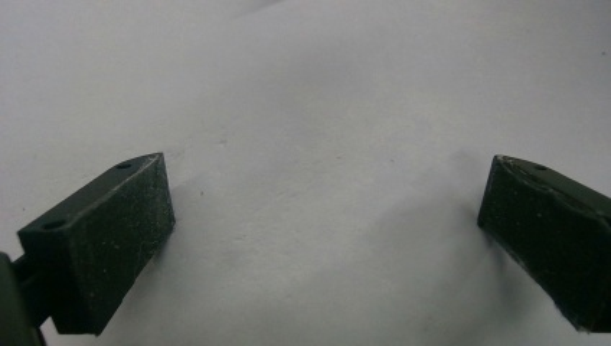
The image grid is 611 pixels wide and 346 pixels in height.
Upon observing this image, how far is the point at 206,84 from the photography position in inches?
4.54

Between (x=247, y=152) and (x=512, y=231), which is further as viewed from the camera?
(x=247, y=152)

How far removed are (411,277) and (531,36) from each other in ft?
0.366

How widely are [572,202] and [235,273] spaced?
0.264ft

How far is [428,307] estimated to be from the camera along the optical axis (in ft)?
0.288

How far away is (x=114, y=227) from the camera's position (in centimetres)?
6.3

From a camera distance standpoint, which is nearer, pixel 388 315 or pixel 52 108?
pixel 388 315

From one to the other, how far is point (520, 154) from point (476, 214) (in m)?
0.029

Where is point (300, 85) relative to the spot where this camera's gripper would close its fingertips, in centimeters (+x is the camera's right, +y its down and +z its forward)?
(-1.2, -3.4, 0.4)

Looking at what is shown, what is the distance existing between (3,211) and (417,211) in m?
0.129

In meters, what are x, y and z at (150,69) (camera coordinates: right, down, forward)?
(-0.059, -0.039, 0.117)

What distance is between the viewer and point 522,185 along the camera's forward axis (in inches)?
2.66

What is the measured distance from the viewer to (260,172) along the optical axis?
0.336 ft

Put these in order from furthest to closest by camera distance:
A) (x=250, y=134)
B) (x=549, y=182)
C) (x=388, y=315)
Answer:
(x=250, y=134) → (x=388, y=315) → (x=549, y=182)

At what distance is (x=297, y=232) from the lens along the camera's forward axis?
0.095 m

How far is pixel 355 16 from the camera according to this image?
12.9 centimetres

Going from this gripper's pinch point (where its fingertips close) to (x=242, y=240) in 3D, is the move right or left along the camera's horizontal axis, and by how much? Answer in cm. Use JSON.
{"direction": "left", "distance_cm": 2.9}

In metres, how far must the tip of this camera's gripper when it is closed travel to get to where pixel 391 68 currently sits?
0.048

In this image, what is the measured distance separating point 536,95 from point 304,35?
3.58 inches

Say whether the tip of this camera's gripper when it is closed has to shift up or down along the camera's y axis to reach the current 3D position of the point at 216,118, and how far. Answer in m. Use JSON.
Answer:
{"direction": "up", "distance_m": 0.021}

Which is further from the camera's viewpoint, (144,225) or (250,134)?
(250,134)

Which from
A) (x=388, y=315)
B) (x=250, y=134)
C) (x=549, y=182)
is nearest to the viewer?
(x=549, y=182)

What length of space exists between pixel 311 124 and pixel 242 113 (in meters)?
0.025

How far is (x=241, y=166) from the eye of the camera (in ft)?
0.339

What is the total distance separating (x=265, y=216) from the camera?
0.097 meters

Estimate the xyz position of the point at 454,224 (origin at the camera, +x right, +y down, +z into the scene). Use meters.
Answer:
(0.046, 0.016, 0.097)

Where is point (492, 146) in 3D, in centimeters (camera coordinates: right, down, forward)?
(6.4, -0.9, 10.7)
